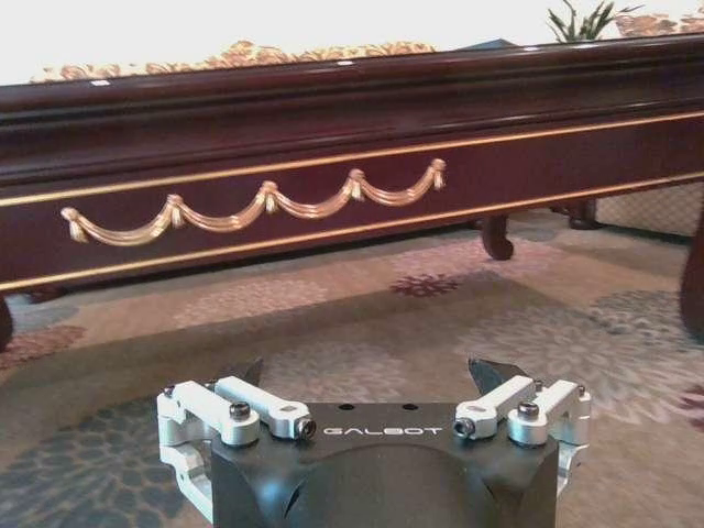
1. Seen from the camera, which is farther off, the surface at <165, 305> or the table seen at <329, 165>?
The more distant is the surface at <165, 305>.
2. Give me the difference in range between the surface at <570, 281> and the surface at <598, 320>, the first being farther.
That's about 0.255m.
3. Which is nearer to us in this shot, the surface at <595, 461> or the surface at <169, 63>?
The surface at <595, 461> is nearer.
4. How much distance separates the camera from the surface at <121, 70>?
2.004m, roughly.
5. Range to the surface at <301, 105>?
Looks like 0.482m.
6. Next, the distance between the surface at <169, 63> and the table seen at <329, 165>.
Around 2.163m, point to point.
